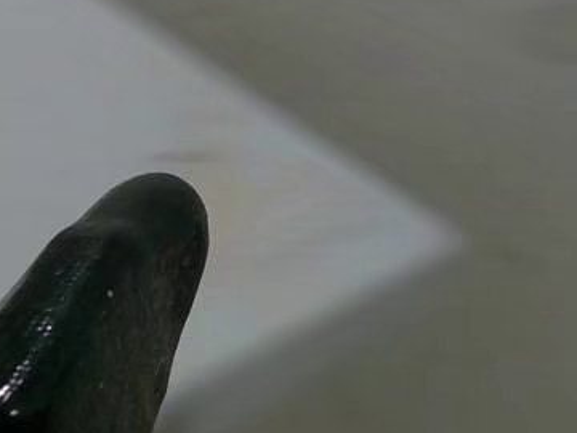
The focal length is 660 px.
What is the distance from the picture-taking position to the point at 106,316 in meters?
0.070

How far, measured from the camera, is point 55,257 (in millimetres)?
75

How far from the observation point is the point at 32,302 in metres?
0.068

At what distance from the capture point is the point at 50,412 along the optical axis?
0.204 feet

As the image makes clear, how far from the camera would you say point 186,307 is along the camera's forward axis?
9.8 centimetres

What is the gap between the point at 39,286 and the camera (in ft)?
0.231

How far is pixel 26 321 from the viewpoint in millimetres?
66

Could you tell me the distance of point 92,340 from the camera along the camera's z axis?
0.067m
